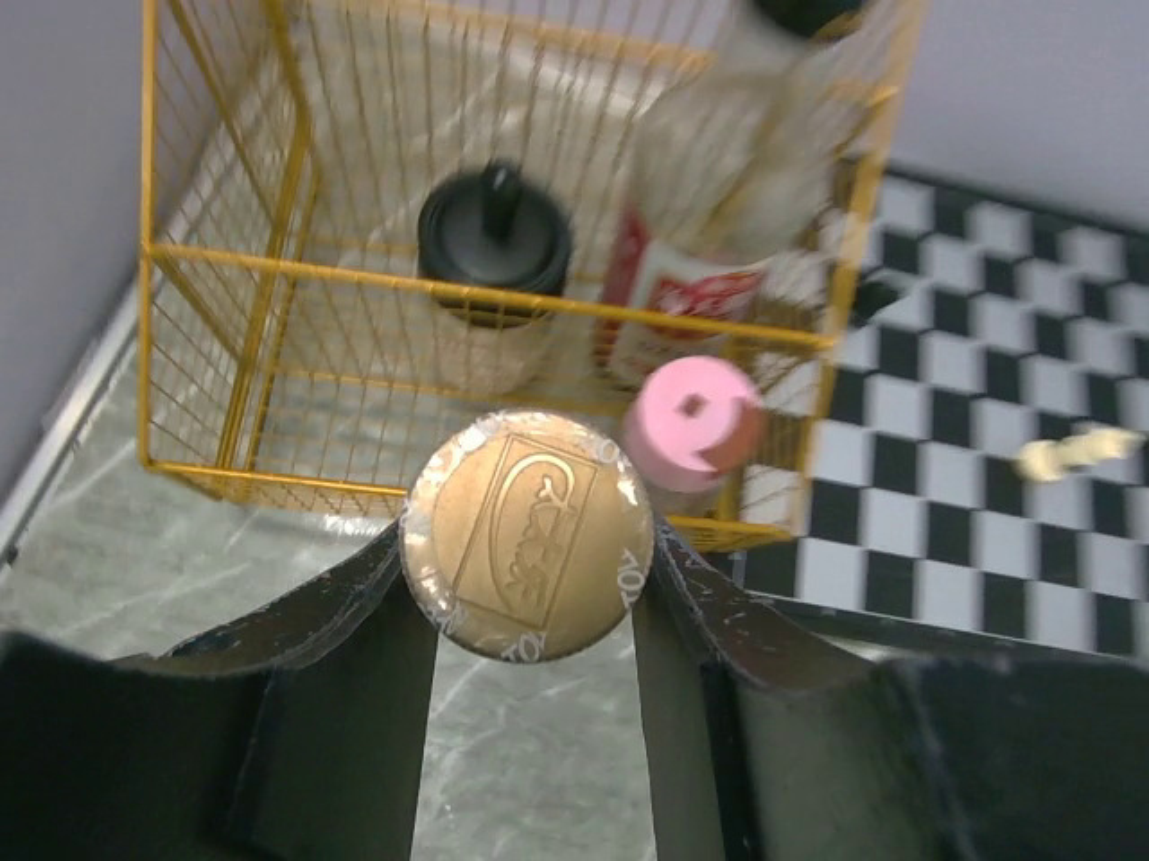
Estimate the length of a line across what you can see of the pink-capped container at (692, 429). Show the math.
Real span ≈ 4.6 cm
Opposite edges: (639, 394), (735, 469)
Span in pixels = √((735 − 639)² + (469 − 394)²) = 122 px
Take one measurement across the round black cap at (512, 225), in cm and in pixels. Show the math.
Real span ≈ 5.9 cm
Opposite edges: (420, 213), (569, 234)
Span in pixels = √((569 − 420)² + (234 − 213)²) = 150 px
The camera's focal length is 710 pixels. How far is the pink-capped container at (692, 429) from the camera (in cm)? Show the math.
Distance from the camera = focal length × real span ÷ span in pixels = 710 × 4.6 ÷ 122 = 26.8 cm
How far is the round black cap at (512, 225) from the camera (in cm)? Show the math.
Distance from the camera = focal length × real span ÷ span in pixels = 710 × 5.9 ÷ 150 = 27.9 cm
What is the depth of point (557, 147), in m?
0.452
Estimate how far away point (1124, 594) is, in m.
0.412
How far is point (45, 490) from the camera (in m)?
0.368
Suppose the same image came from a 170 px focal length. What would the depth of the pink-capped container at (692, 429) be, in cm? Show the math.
Distance from the camera = focal length × real span ÷ span in pixels = 170 × 4.6 ÷ 122 = 6.4 cm
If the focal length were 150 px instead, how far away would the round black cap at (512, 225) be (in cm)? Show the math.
Distance from the camera = focal length × real span ÷ span in pixels = 150 × 5.9 ÷ 150 = 5.9 cm
